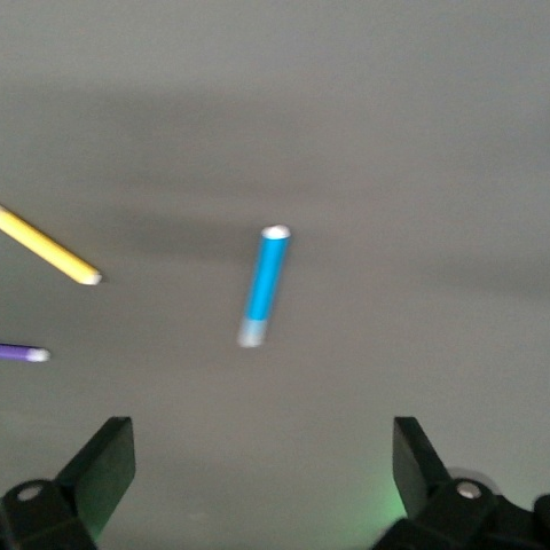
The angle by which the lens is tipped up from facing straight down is 35 degrees.
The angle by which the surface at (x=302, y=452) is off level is 0 degrees.
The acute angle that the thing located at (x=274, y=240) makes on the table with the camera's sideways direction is 77 degrees.
